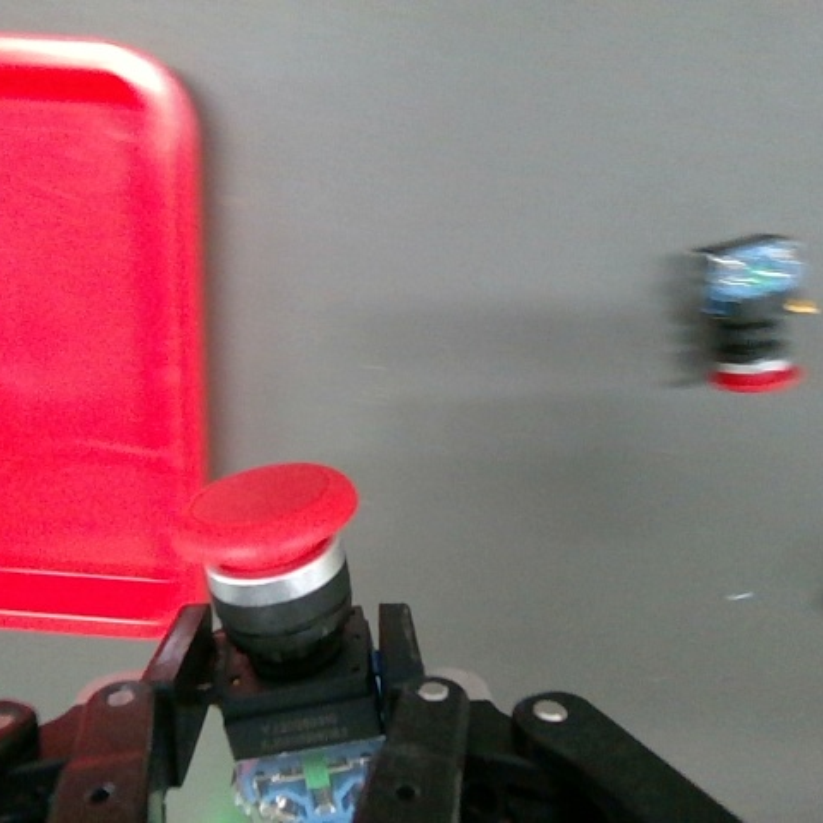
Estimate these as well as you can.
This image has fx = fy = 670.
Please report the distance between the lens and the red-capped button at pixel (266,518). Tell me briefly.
Looking through the camera, the red-capped button at pixel (266,518) is about 13.3 cm away.
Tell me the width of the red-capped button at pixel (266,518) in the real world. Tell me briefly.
To grasp the red-capped button at pixel (266,518), the gripper must open about 3.6 cm.
